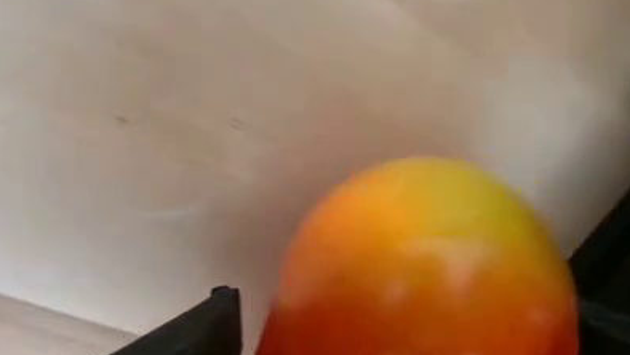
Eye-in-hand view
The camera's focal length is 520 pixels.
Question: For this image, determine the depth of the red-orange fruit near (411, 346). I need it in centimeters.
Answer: 7.4 centimeters

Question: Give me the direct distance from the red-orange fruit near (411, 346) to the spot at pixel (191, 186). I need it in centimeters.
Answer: 5.6 centimeters

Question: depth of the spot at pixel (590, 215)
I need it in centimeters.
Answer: 12.1 centimeters

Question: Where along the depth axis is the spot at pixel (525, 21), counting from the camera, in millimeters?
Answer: 99 millimeters

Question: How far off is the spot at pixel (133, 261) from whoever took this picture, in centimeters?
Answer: 11.3 centimeters

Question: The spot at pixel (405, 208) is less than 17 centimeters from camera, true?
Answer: yes

